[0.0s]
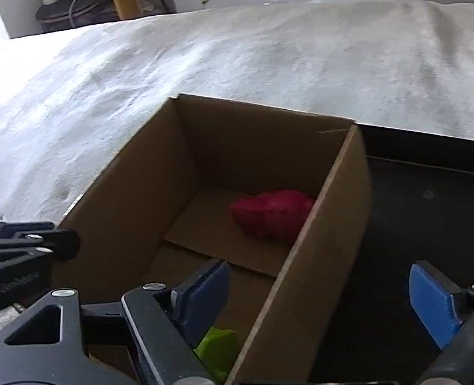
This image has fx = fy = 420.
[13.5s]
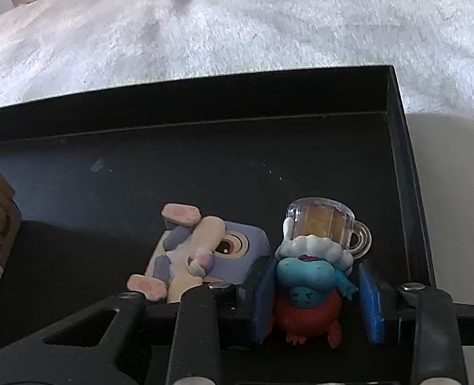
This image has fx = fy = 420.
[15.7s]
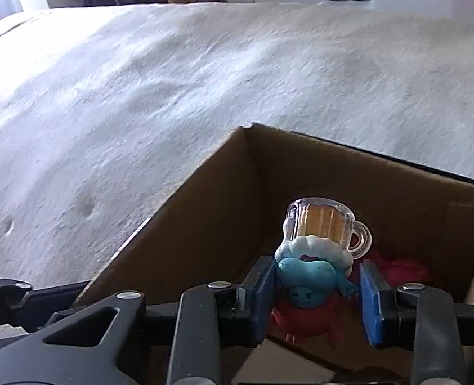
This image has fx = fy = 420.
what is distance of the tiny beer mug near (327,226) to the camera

In camera coordinates, the tiny beer mug near (327,226) has a depth of 5.3 in.

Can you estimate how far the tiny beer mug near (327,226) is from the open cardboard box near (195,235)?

The estimated distance from the tiny beer mug near (327,226) to the open cardboard box near (195,235) is 3.7 in.

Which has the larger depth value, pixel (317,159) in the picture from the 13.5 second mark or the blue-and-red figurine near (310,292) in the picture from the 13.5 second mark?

Of pixel (317,159) in the picture from the 13.5 second mark and the blue-and-red figurine near (310,292) in the picture from the 13.5 second mark, the more distant from the viewpoint is pixel (317,159) in the picture from the 13.5 second mark.

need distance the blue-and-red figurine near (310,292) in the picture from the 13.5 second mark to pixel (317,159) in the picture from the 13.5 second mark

The vector from the blue-and-red figurine near (310,292) in the picture from the 13.5 second mark to pixel (317,159) in the picture from the 13.5 second mark has a length of 4.0 in.

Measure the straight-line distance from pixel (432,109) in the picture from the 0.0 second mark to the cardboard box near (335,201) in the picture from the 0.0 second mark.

Between pixel (432,109) in the picture from the 0.0 second mark and the cardboard box near (335,201) in the picture from the 0.0 second mark, the distance is 9.3 in.

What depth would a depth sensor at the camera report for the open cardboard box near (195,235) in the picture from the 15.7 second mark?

From the look of it, the open cardboard box near (195,235) in the picture from the 15.7 second mark is 8.4 in from the camera.

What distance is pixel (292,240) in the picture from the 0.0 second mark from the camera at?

The z-distance from the camera to pixel (292,240) in the picture from the 0.0 second mark is 10.9 in.

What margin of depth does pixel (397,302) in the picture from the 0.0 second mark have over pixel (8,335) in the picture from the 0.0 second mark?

The extra depth of pixel (397,302) in the picture from the 0.0 second mark over pixel (8,335) in the picture from the 0.0 second mark is 6.6 in.

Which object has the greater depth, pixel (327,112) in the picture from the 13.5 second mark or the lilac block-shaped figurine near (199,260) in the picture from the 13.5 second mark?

Comparing the lilac block-shaped figurine near (199,260) in the picture from the 13.5 second mark and pixel (327,112) in the picture from the 13.5 second mark, the more distant object is pixel (327,112) in the picture from the 13.5 second mark.

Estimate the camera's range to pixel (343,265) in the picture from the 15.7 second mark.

The picture puts pixel (343,265) in the picture from the 15.7 second mark at a depth of 5.0 in.

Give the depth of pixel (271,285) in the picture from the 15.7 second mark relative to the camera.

The estimated depth of pixel (271,285) in the picture from the 15.7 second mark from the camera is 4.8 in.

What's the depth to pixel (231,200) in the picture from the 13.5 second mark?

Pixel (231,200) in the picture from the 13.5 second mark is at a depth of 8.1 in.

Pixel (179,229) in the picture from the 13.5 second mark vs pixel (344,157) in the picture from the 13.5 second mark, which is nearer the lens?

Of pixel (179,229) in the picture from the 13.5 second mark and pixel (344,157) in the picture from the 13.5 second mark, the shallower in depth is pixel (179,229) in the picture from the 13.5 second mark.

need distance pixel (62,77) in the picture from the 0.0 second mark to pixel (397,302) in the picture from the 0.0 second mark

Going straight from pixel (62,77) in the picture from the 0.0 second mark to pixel (397,302) in the picture from the 0.0 second mark covers 26.4 in.

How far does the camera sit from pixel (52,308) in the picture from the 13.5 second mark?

The range from the camera to pixel (52,308) in the picture from the 13.5 second mark is 7.4 in.

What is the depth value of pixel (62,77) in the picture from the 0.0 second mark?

Measured from the camera, pixel (62,77) in the picture from the 0.0 second mark is 27.2 in away.

